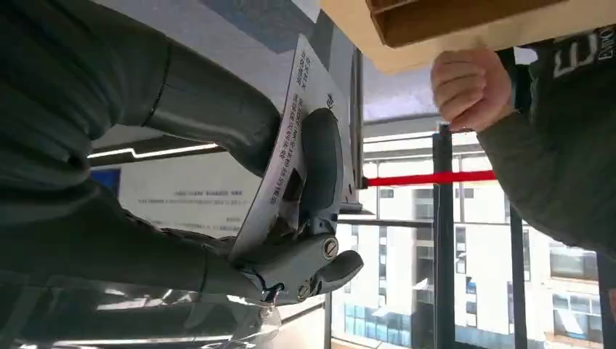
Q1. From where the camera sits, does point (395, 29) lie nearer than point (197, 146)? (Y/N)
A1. Y.

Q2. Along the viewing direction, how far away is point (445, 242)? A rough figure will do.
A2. 313 cm.

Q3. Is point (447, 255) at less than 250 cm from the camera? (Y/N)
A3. N.

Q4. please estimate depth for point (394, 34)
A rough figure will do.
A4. 26 cm.

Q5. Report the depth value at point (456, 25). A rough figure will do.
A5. 23 cm.

